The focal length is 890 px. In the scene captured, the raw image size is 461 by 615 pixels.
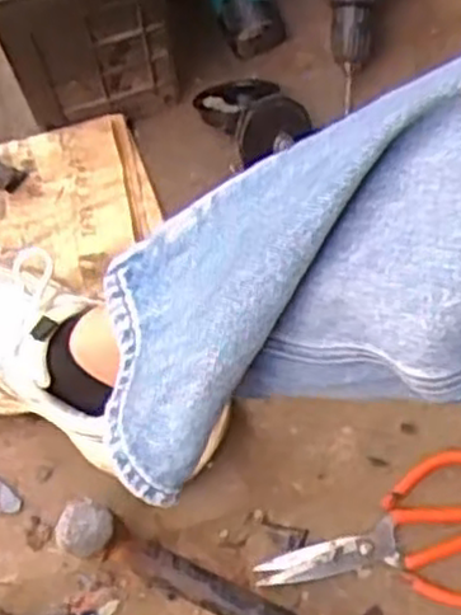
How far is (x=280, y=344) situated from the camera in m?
0.41

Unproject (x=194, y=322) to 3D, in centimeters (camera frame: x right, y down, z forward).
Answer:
(-1.6, 0.7, 41.6)

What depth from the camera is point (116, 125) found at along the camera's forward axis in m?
0.70

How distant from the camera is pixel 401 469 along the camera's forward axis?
656 mm

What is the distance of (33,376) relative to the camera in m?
0.57

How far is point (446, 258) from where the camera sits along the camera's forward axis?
30.2 cm

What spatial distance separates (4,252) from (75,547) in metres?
0.25

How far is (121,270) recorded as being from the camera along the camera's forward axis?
19.71 inches

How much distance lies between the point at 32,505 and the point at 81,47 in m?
0.33

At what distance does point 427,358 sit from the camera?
0.33 metres

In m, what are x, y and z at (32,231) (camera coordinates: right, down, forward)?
(-0.151, -0.058, 0.703)

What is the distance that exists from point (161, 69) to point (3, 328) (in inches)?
9.29

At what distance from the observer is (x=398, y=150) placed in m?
0.32

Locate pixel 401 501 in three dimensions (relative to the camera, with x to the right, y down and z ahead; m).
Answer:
(0.127, 0.143, 0.648)

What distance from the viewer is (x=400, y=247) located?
32.0cm
